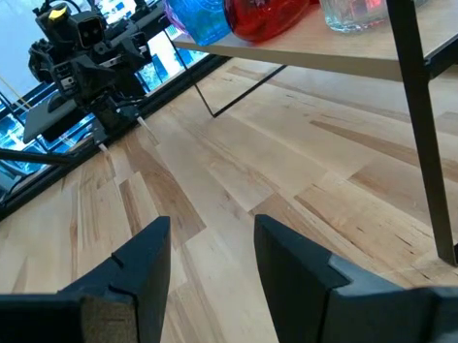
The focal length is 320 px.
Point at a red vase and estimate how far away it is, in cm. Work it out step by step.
Pixel: (260, 18)
Opposite edges: (228, 21), (296, 21)
Size in pixels = 296 - 228 = 68 px
Physical size ≈ 5.4 cm
Depth = focal length · physical size / size in pixels = 320 · 5.4 / 68 = 25.4 cm
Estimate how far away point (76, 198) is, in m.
0.61
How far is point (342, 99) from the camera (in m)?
0.40
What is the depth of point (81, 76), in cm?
50.6
